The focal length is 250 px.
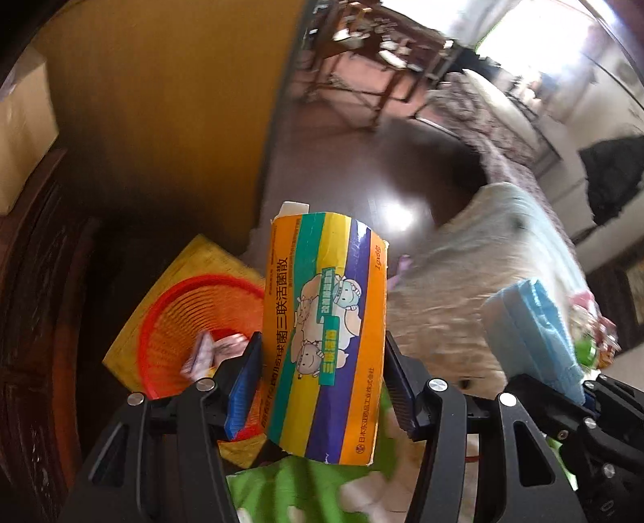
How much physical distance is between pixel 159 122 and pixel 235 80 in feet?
0.51

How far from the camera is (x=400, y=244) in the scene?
0.91 metres

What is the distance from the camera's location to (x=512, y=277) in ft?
0.86

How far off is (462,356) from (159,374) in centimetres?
37.8

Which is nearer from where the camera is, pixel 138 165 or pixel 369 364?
pixel 369 364

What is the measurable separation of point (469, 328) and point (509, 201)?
348 mm

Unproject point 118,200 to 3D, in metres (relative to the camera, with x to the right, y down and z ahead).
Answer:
(-0.496, -0.157, 0.446)

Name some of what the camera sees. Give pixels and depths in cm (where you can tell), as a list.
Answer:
- mask (533,327)
- flat yellow bag (200,262): 49.1 cm

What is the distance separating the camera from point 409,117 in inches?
61.38

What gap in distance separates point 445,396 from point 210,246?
54.1 centimetres

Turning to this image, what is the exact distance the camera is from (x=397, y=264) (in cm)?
86.3

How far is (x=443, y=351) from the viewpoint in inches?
10.48

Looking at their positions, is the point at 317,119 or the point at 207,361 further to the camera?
the point at 317,119

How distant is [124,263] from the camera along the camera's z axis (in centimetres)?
56.1

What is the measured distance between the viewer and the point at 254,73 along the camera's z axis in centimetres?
27.5

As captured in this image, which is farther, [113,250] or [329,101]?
[329,101]

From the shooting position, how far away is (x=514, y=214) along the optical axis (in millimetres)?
368

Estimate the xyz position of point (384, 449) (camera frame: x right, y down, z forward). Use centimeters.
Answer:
(7.4, 22.2, 22.6)
